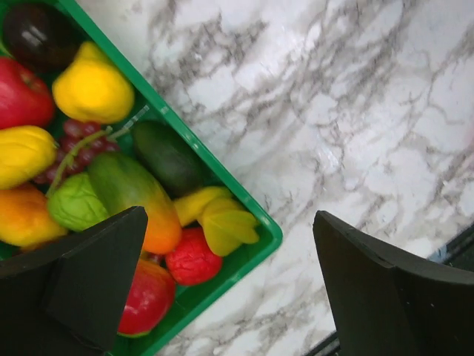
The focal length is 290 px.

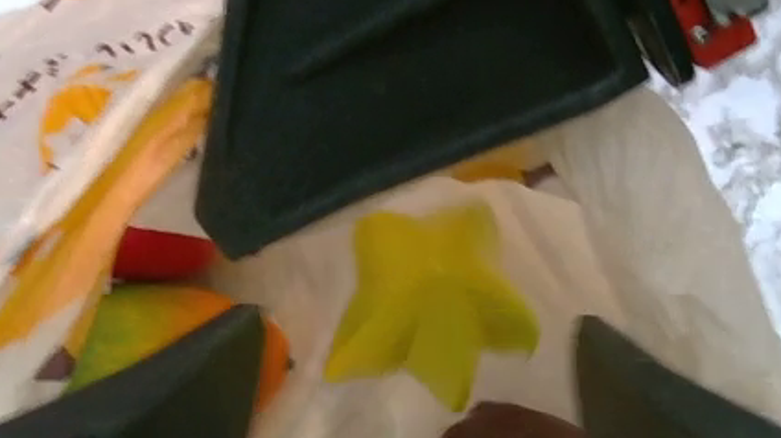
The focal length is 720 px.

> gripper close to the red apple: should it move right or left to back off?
Right.
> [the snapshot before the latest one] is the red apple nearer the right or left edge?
Left.
